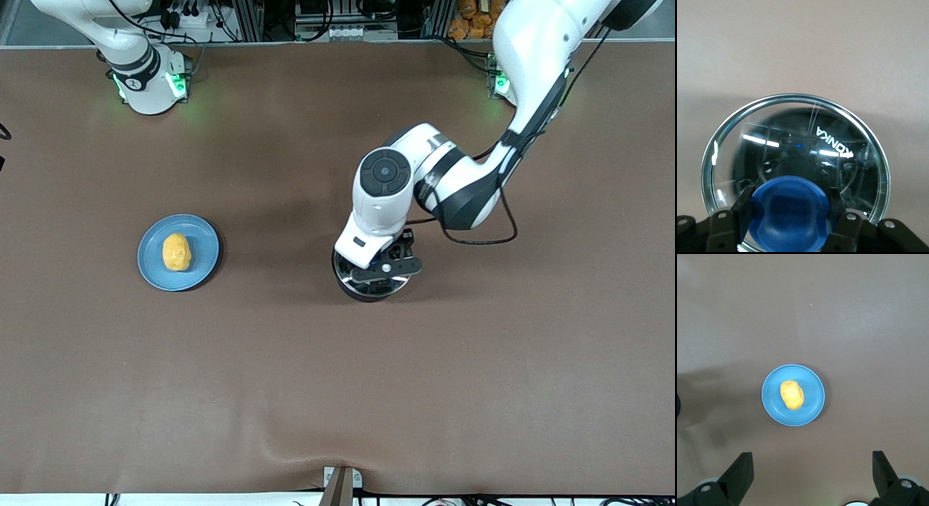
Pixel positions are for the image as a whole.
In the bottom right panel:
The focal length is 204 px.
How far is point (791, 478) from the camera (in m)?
0.697
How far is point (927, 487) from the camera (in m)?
0.689
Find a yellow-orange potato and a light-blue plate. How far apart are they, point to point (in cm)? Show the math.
Yellow-orange potato: at (792, 395), depth ≈ 58.7 cm
Light-blue plate: at (815, 406), depth ≈ 64.0 cm
Offset across the image ≈ 7.3 cm
Depth offset = 64.0 - 58.7 = 5.3 cm
Distance = √(offset across the image² + depth offset²) = √(7.3² + 5.3²) = 9.0 cm
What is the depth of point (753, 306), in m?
0.611
